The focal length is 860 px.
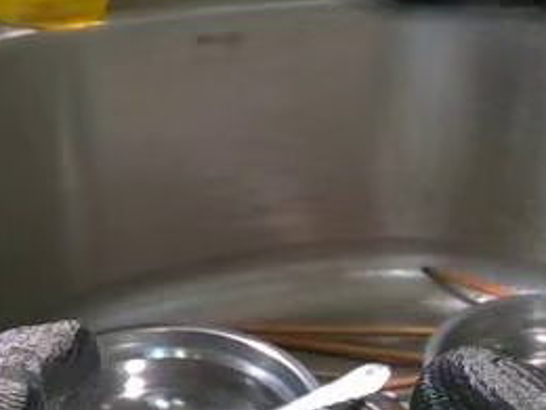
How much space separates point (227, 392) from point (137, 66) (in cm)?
19.6

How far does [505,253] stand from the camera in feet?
1.87

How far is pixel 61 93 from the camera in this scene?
0.48m

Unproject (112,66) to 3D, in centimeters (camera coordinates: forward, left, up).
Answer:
(49.4, 9.3, 8.0)

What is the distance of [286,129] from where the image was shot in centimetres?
55.0

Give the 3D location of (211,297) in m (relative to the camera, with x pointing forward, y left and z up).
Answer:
(0.550, 0.040, -0.060)

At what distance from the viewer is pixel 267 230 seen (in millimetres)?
570

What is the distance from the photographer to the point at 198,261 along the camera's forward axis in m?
0.55

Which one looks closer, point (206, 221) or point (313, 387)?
point (313, 387)

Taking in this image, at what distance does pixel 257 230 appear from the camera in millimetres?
567

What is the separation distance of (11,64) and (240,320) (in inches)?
8.45

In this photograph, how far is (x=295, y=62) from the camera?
53.7 cm

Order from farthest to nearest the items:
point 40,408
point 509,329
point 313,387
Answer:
1. point 509,329
2. point 313,387
3. point 40,408

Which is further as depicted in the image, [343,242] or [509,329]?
[343,242]

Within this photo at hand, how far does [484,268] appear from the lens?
0.57 m

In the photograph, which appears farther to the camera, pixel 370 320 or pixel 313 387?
pixel 370 320

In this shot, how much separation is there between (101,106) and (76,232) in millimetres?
75

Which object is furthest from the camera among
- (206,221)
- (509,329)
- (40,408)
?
(206,221)

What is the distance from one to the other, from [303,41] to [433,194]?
5.33 inches

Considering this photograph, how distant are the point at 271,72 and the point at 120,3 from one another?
0.10 metres

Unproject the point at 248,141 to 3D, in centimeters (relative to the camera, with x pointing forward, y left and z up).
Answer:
(54.4, 1.6, 4.0)

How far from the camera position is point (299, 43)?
0.54m

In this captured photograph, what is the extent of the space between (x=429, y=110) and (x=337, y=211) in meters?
0.09
